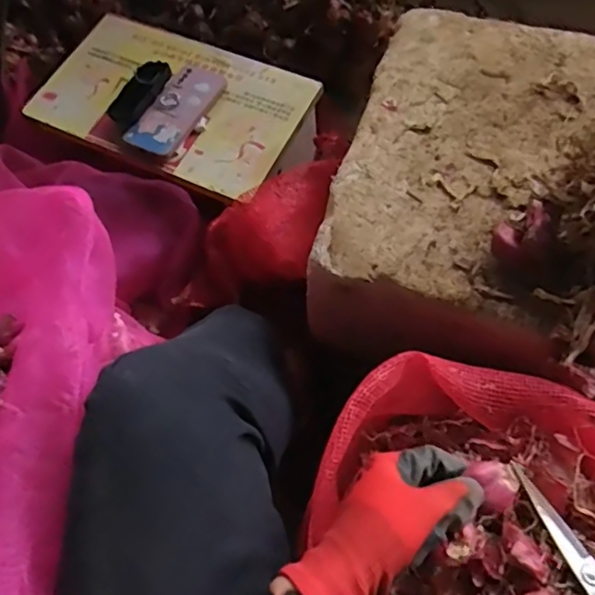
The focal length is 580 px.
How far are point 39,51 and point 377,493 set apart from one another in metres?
0.966

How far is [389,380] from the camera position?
1.537ft

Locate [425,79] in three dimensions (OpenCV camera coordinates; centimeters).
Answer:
(14.9, -25.3, 67.0)

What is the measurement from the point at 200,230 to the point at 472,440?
45.2 centimetres

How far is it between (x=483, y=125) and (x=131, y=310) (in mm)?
528

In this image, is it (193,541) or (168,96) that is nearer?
(193,541)

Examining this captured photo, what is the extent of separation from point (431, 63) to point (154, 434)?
1.791 feet

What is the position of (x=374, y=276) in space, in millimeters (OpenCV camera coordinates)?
(76, -21, 574)

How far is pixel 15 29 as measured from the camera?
3.162ft

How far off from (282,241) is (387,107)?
0.195 metres

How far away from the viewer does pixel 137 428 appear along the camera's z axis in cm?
35.1

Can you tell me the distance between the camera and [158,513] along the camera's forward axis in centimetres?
33.5

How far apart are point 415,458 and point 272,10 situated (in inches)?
35.05

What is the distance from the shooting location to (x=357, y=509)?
1.185 feet

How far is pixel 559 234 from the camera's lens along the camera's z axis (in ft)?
1.719

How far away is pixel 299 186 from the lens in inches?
28.19

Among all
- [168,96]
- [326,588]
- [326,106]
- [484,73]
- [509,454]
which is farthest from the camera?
[326,106]

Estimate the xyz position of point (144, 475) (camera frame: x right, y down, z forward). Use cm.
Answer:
(-9.0, 10.5, 34.0)

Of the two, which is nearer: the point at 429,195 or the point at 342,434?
the point at 342,434

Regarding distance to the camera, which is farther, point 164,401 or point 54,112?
point 54,112

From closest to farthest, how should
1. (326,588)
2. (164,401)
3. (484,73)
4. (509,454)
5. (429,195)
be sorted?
(326,588) → (164,401) → (509,454) → (429,195) → (484,73)

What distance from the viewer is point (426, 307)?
0.576 metres

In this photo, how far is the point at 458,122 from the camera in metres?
0.636
